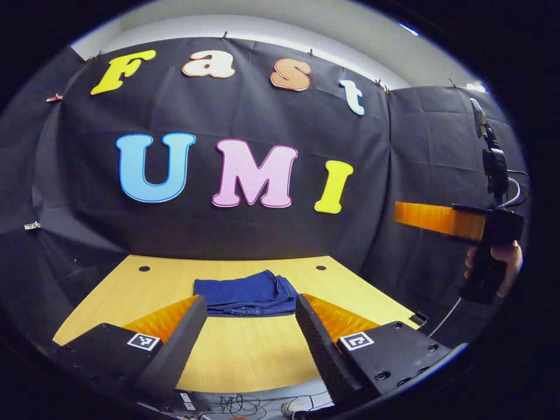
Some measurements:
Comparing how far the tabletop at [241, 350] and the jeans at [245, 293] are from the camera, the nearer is the tabletop.
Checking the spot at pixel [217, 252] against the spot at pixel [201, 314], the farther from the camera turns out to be the spot at pixel [217, 252].
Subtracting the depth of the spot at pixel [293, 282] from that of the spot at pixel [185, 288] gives -7 inches.
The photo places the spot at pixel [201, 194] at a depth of 27 inches.
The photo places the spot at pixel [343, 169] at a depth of 36 inches.
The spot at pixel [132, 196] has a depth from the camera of 22 inches.
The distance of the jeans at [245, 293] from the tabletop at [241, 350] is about 11 inches.
